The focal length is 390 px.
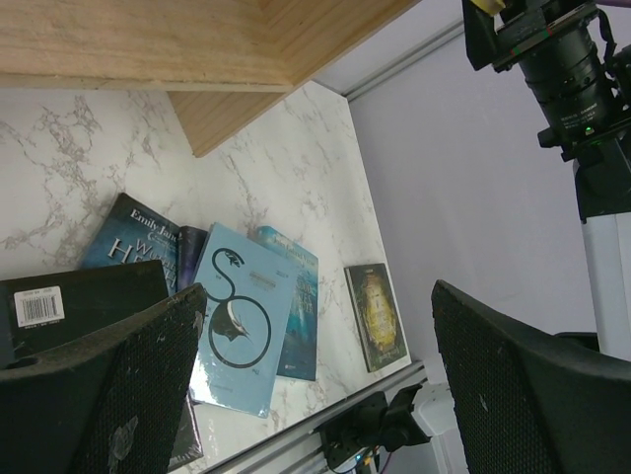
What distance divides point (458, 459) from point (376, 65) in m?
0.965

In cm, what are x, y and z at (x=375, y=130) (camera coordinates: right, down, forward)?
(14.4, -28.6, 102.9)

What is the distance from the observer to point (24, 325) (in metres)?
0.345

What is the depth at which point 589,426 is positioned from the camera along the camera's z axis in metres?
0.060

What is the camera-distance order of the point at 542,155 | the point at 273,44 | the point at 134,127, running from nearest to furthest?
the point at 273,44
the point at 134,127
the point at 542,155

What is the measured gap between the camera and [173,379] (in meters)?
0.114

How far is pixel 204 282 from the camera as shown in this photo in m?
0.478

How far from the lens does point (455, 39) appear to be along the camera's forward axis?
89.9cm

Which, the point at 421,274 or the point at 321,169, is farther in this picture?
the point at 421,274

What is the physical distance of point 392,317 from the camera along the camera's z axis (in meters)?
0.877

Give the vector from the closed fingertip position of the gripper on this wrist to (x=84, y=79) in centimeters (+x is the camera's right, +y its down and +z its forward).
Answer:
(-16.5, -13.0, 11.9)

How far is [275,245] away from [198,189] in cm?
14.4

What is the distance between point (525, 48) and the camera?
1.046 ft

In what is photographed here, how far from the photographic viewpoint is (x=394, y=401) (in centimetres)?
64.1

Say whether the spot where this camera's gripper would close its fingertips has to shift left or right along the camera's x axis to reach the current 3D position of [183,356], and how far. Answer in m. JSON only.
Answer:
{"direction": "left", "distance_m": 0.042}

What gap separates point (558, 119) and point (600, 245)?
0.136 m

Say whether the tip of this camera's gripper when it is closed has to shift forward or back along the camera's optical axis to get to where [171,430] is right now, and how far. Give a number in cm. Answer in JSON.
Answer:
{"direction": "back", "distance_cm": 3.7}

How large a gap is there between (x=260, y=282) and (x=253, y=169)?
24.3cm

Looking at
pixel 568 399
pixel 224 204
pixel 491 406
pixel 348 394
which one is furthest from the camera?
pixel 348 394

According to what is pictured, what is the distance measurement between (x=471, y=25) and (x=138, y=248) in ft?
1.378

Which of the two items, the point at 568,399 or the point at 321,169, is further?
the point at 321,169

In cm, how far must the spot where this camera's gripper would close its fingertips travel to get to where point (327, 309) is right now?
59.6

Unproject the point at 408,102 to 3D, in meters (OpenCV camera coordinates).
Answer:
(0.221, -0.344, 0.973)

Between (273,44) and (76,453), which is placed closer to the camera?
(76,453)

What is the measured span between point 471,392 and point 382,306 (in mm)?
764

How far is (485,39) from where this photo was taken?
1.058 feet

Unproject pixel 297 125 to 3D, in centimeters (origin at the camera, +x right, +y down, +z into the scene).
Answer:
(-5.1, -24.2, 83.1)
